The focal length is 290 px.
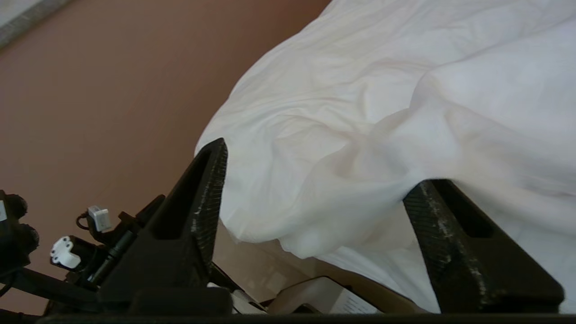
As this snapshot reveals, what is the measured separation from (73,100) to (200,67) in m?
0.63

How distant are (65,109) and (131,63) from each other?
347 millimetres

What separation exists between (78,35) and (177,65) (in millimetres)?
433

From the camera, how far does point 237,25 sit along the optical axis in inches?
68.42

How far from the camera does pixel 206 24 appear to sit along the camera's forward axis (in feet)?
5.21

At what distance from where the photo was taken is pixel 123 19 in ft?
4.27

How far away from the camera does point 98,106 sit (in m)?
1.29

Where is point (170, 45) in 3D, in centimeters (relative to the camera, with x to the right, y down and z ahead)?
(-59.0, -59.2, 146.8)

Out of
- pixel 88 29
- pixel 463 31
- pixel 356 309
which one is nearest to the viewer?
pixel 463 31

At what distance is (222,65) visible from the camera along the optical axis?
1715 mm

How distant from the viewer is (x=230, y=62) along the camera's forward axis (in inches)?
68.87

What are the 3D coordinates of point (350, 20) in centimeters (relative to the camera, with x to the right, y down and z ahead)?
(19.5, -43.9, 89.2)

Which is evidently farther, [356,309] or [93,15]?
[93,15]

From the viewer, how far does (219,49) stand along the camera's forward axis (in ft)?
5.51

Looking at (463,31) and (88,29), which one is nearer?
(463,31)

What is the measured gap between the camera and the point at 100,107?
4.239 feet

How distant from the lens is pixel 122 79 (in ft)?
4.36

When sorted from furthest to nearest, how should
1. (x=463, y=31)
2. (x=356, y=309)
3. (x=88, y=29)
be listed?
(x=88, y=29)
(x=356, y=309)
(x=463, y=31)

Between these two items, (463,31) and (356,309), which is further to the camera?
(356,309)

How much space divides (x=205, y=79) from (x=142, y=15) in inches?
16.72

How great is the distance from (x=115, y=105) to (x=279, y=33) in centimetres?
117.5

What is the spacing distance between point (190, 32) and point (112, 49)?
404mm

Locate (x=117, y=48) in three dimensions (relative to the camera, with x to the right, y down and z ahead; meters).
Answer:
(-0.765, -0.515, 1.305)
